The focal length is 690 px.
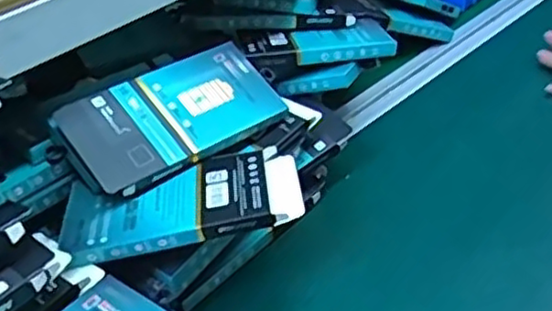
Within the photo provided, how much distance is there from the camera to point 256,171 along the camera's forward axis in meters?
0.476

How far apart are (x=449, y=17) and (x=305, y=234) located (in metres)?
0.333

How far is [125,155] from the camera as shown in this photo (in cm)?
47.3

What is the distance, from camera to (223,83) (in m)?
0.526

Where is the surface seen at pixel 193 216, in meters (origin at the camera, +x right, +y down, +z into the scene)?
(-0.051, 0.038, 0.445)

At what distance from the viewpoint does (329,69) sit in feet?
1.929

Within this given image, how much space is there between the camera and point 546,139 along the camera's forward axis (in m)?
0.588

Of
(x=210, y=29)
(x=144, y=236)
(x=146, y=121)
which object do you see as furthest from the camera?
(x=210, y=29)

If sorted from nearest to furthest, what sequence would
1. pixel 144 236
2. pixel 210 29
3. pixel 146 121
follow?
pixel 144 236 → pixel 146 121 → pixel 210 29

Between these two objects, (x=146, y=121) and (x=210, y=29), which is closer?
(x=146, y=121)

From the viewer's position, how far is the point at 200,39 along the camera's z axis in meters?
0.602

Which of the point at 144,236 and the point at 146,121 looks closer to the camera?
the point at 144,236

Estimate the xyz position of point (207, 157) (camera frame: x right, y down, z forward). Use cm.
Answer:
(-4.7, 0.1, 49.6)

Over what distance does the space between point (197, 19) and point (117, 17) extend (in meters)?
0.673

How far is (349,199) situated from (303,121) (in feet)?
0.287

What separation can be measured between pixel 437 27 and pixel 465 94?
83 mm

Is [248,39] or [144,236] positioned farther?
[248,39]

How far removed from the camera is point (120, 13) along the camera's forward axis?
1241mm

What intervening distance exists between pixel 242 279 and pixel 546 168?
269 millimetres

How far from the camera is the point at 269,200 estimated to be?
450mm

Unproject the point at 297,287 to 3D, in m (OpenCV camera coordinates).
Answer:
(0.017, 0.099, 0.525)

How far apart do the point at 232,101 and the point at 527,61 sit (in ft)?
1.096

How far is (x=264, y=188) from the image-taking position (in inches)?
18.01
